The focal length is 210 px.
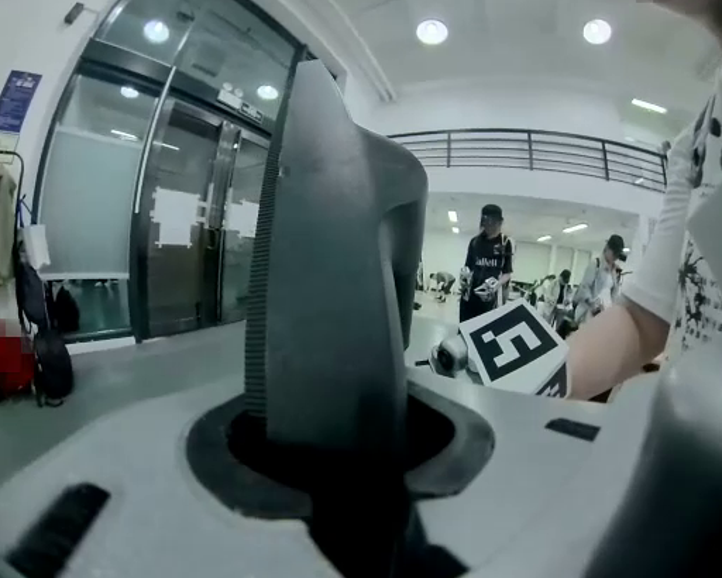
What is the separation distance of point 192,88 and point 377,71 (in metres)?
3.964

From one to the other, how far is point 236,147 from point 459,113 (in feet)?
14.327

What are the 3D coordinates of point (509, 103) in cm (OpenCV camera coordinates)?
(313.3, -354.0, 287.6)

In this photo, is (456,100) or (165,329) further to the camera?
(456,100)

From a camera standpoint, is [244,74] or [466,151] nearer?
[244,74]

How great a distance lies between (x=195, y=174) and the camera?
1682 millimetres

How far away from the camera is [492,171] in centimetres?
335.4

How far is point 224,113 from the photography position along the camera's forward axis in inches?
66.20

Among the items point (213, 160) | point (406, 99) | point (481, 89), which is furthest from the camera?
point (406, 99)

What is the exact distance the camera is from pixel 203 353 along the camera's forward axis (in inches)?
69.54

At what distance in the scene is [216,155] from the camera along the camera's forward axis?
181.7 centimetres

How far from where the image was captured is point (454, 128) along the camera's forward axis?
3508mm

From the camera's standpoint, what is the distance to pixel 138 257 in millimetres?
1396

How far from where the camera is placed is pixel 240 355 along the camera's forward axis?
1.910m

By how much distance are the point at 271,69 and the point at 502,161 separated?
4.367m

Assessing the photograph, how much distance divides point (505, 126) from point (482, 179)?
126.6 cm

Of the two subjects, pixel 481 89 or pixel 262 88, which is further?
pixel 481 89

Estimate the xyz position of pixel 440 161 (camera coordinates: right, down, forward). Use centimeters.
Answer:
(169.5, -255.4, 379.0)

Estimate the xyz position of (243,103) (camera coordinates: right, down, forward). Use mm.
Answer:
(-1412, -2256, 1769)

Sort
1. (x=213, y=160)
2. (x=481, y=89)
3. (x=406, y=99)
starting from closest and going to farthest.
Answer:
(x=213, y=160) < (x=481, y=89) < (x=406, y=99)

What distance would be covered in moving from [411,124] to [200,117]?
4193mm

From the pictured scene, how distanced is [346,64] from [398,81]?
1351 mm

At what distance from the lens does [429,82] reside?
3.404m
